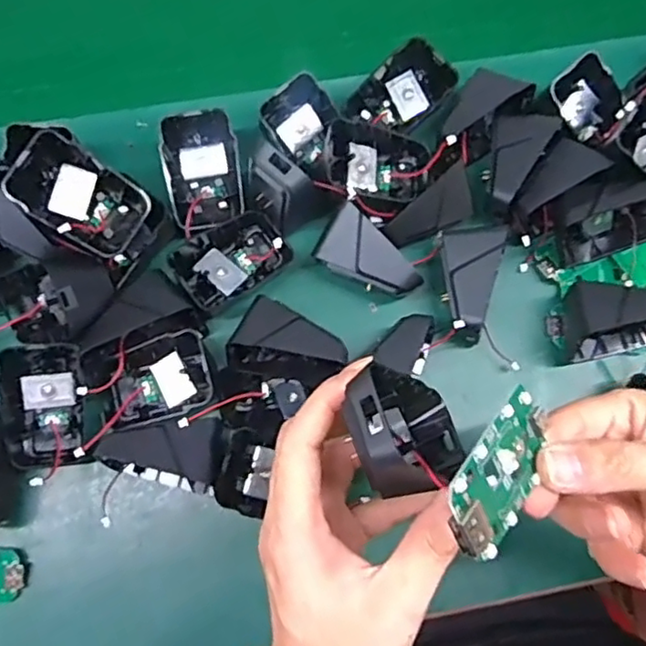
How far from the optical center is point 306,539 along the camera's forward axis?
0.757 ft

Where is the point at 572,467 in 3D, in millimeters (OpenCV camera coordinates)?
(87, 50, 219)

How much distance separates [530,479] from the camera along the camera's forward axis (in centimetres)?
21.9

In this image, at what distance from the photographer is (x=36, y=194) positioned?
344 mm

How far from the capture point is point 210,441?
0.347 meters

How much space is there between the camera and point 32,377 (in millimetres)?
360

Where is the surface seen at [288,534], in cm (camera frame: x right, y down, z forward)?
(-1.3, 7.8, 23.2)

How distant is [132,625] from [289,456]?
0.192 metres

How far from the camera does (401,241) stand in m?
0.383

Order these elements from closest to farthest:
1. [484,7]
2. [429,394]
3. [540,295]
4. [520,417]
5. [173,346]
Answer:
[520,417] → [429,394] → [173,346] → [540,295] → [484,7]

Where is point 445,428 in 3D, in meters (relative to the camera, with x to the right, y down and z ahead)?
(0.053, 0.046, 0.273)

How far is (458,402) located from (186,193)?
0.708 ft

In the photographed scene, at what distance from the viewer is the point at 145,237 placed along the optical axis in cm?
37.9

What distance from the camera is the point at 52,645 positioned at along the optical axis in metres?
0.353

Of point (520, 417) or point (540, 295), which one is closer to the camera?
point (520, 417)

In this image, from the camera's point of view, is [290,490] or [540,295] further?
[540,295]

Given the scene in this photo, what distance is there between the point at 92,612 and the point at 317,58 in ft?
2.408

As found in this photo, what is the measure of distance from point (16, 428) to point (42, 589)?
0.095m

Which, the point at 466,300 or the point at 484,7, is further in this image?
the point at 484,7

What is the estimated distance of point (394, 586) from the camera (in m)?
0.229

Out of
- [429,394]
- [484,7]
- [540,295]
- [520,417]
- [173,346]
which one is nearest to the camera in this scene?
[520,417]

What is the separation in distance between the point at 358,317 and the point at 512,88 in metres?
0.175

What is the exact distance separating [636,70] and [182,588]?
423 mm
